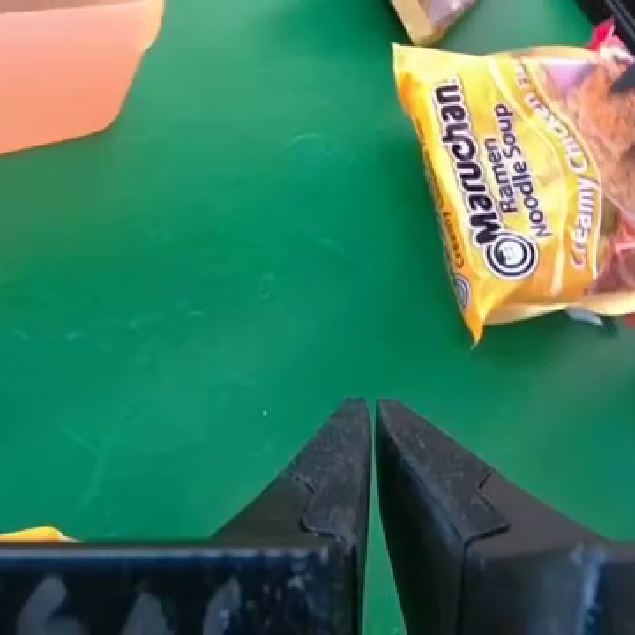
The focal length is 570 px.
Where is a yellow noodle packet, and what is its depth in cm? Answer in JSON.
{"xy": [560, 217], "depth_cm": 24.8}
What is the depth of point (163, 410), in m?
0.192
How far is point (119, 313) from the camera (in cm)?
19.9
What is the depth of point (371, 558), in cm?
20.1
